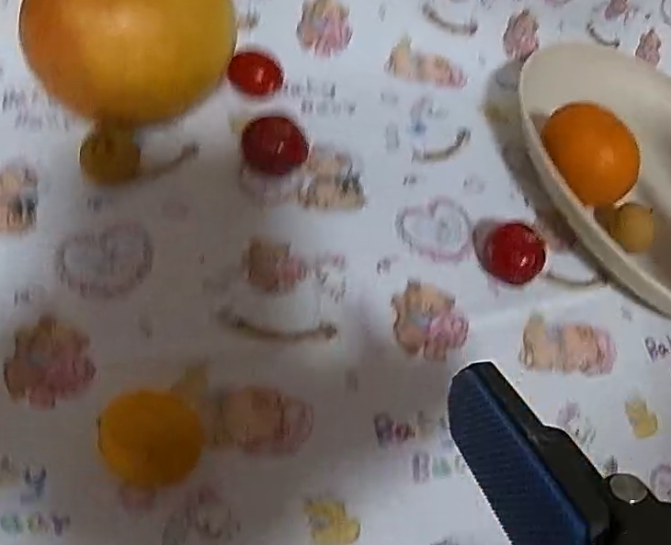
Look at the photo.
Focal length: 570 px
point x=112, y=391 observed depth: 6.5 inches
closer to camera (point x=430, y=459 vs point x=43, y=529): point x=43, y=529
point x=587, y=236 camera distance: 8.8 inches
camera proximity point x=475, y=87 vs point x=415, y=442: point x=415, y=442
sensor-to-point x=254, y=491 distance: 6.3 inches
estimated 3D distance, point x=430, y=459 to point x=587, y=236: 4.5 inches
